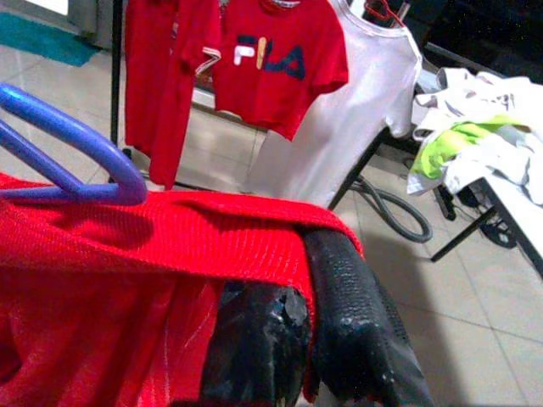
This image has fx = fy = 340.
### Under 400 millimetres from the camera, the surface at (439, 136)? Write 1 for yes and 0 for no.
0

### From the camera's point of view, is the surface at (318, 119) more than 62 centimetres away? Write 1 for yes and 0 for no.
1

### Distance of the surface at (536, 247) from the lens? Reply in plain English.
The surface at (536, 247) has a depth from the camera of 47.9 centimetres.

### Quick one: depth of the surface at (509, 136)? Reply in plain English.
In camera coordinates, the surface at (509, 136) has a depth of 63.0 centimetres.

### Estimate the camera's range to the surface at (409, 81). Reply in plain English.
The distance between the lens and the surface at (409, 81) is 84.4 centimetres.

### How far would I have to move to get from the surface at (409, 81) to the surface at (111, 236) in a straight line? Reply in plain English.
The straight-line distance between the surface at (409, 81) and the surface at (111, 236) is 90.8 centimetres.

